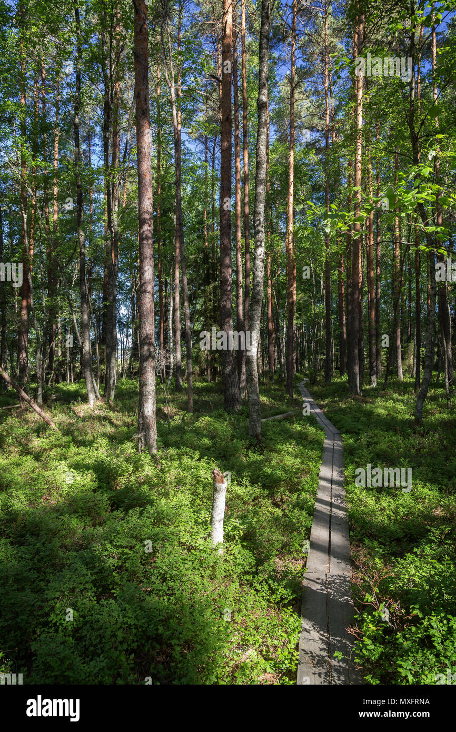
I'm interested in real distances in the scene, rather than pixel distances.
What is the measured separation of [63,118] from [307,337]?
1529 inches

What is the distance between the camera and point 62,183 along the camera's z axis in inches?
560

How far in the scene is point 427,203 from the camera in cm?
1061

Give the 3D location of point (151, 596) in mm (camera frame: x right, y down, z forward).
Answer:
(-906, 2744, 3760)

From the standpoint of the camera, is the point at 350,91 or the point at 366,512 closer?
the point at 366,512

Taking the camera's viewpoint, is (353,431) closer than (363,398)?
Yes

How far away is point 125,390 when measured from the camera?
20.1 m

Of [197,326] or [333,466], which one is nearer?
[333,466]

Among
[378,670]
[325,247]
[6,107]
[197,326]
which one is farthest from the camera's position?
[197,326]

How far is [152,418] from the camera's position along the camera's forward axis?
8.31 meters

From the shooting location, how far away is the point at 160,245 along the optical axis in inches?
823

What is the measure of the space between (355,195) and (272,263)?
9723mm

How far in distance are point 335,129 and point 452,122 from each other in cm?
1426

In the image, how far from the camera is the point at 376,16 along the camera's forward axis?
757 centimetres

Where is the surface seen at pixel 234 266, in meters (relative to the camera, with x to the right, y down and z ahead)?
(0.60, -9.00, 28.62)

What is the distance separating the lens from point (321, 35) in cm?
1708

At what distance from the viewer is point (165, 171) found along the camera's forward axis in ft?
74.5

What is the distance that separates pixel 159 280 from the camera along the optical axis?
2189 cm

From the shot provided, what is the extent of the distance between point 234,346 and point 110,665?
1127cm

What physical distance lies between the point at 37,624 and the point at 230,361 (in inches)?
405

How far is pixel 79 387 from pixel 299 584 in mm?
20080

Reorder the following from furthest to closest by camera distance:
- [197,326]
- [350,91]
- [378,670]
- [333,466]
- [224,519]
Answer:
[197,326] > [350,91] > [333,466] > [224,519] > [378,670]
